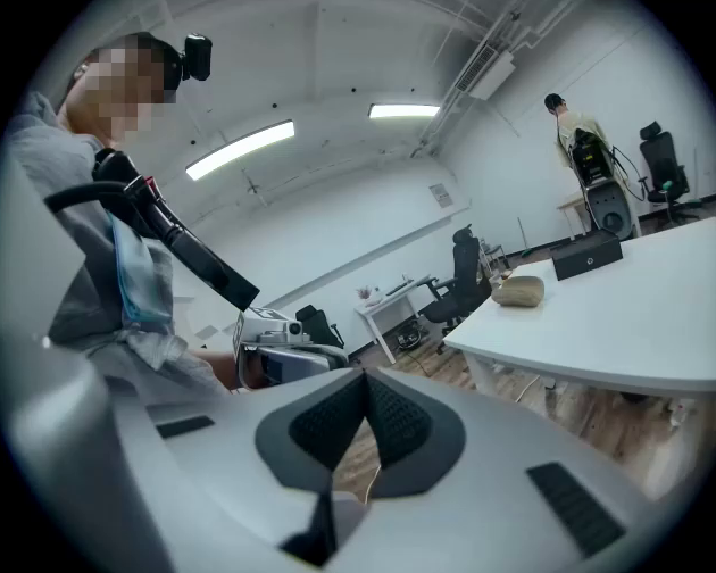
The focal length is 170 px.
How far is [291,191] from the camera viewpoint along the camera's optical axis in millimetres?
2623

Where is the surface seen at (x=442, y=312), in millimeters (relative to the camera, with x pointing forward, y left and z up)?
(1491, -784, -241)

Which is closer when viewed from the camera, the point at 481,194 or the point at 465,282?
the point at 465,282

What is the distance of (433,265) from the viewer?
120.44 inches

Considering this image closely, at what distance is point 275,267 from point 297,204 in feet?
3.756

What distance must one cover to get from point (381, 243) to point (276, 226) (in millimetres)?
1781

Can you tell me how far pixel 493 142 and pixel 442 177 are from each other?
53.39 inches

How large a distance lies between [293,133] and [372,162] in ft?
6.216

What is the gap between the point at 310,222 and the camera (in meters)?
2.696

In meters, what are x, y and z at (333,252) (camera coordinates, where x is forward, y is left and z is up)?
(2.733, 0.396, 0.542)

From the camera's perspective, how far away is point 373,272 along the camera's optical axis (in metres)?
2.850

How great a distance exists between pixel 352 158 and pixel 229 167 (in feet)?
6.388

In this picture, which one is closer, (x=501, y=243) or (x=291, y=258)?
(x=291, y=258)

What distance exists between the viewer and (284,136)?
4.577ft

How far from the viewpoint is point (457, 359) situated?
55.65 inches

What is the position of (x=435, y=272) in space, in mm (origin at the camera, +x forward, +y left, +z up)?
(3059, -1465, 264)

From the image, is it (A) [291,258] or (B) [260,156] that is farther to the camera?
(A) [291,258]

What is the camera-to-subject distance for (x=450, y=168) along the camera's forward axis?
10.562 ft

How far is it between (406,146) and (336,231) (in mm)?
2249

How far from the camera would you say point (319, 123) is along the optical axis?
172.9 centimetres

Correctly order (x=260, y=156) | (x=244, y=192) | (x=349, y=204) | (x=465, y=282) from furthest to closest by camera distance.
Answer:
(x=349, y=204)
(x=244, y=192)
(x=260, y=156)
(x=465, y=282)

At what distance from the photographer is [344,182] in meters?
2.850

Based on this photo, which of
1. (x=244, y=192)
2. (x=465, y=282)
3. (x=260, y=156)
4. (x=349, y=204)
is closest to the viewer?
(x=465, y=282)
